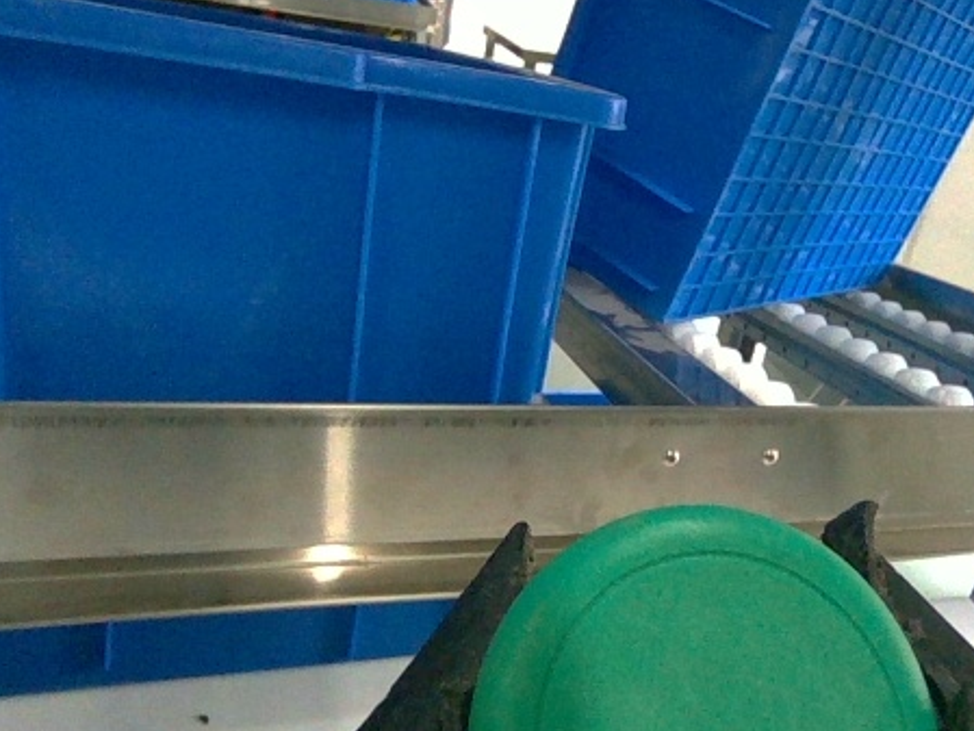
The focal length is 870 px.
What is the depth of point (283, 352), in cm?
37.0
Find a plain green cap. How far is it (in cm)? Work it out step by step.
Location: (699, 688)
Opposite edges: (480, 682), (923, 682)
Size in the image = 923 - 480 = 443 px
Real size ≈ 3.5 cm
Distance = focal length · real size / size in the image = 870 · 3.5 / 443 = 6.9 cm
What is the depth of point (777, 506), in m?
0.473
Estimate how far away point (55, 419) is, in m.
0.314
